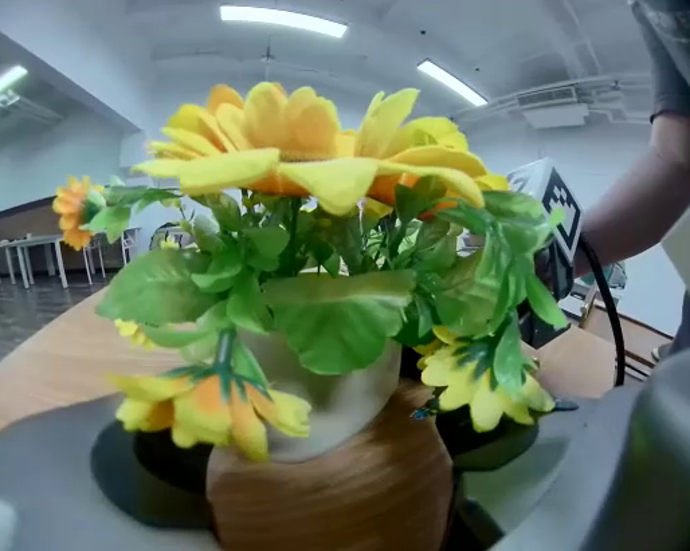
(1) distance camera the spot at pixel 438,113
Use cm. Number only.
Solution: 295.1
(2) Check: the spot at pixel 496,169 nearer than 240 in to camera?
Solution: yes
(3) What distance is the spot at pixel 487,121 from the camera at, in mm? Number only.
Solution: 3000
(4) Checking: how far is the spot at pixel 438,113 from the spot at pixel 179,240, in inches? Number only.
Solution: 189.4
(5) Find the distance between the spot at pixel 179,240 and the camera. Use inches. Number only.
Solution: 92.3
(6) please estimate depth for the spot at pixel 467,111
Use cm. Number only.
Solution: 273.2
